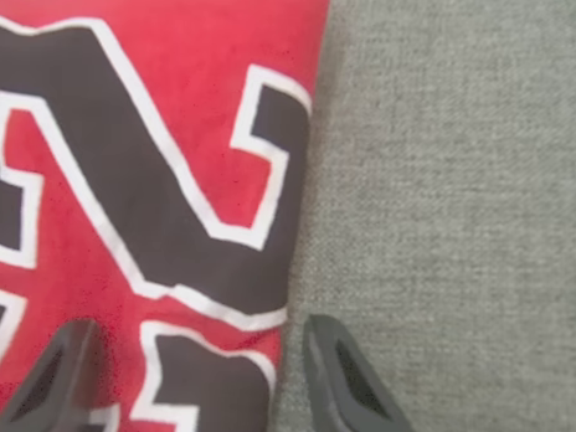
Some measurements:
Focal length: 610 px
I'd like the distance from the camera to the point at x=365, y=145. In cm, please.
12.6
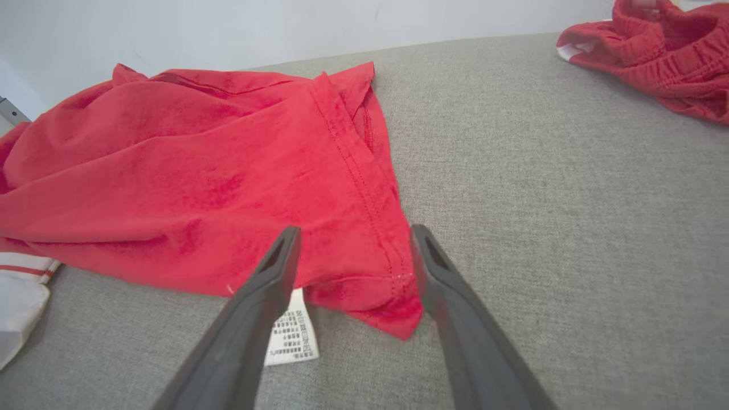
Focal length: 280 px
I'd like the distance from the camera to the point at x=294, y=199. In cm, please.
17.6
